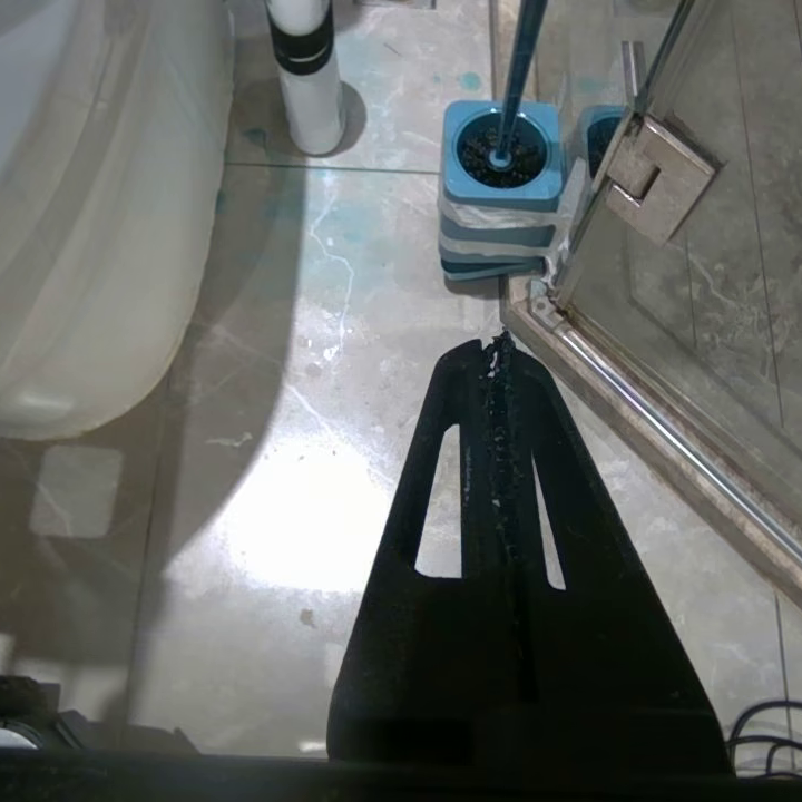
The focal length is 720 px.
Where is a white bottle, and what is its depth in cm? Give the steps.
Pixel: (309, 70)
Edge pixels: (279, 79), (338, 71)
Apparent span = √((338 − 279)² + (79 − 71)²) = 60 px
Physical span ≈ 5.5 cm
Depth = focal length × physical span ÷ apparent span = 720 × 5.5 ÷ 60 = 66.0 cm
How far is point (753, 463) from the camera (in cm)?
60.1
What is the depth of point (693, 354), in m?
0.546
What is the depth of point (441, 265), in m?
0.739
